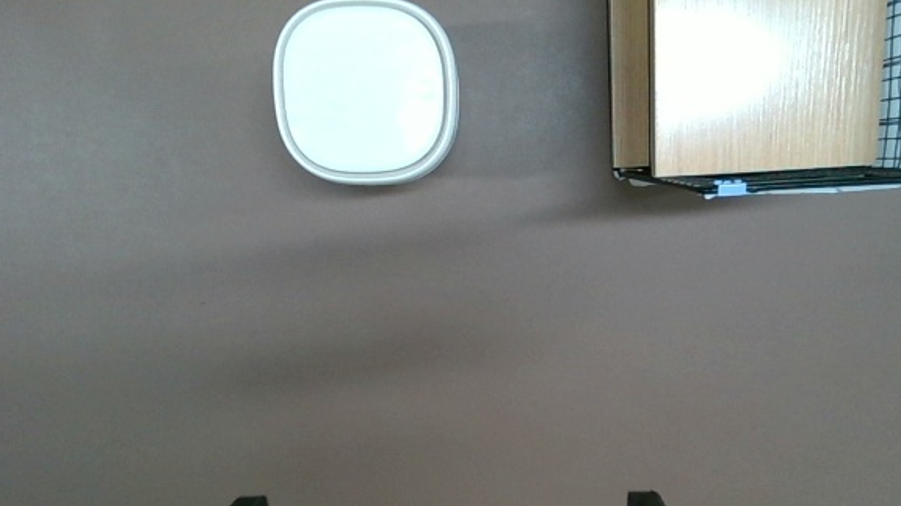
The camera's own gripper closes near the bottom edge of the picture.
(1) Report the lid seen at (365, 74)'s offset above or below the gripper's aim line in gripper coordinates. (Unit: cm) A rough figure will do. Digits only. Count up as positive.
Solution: 16
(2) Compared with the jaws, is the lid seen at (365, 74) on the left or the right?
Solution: left
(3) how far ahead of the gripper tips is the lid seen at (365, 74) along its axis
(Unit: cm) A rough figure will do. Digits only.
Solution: 30
